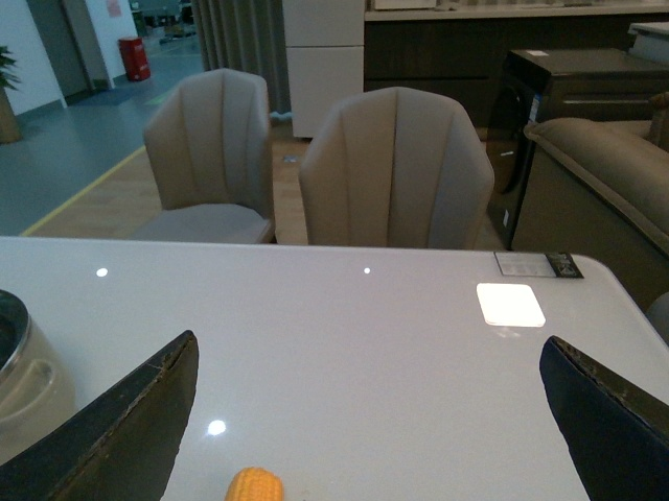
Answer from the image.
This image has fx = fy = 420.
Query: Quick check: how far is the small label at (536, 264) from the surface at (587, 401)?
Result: about 751 mm
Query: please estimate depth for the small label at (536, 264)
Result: about 763 mm
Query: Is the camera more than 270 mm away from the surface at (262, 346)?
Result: yes
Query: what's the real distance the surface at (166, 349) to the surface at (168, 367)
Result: about 6 mm
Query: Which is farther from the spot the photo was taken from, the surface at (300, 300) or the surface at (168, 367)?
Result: the surface at (300, 300)
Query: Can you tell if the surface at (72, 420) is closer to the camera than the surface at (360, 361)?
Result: yes
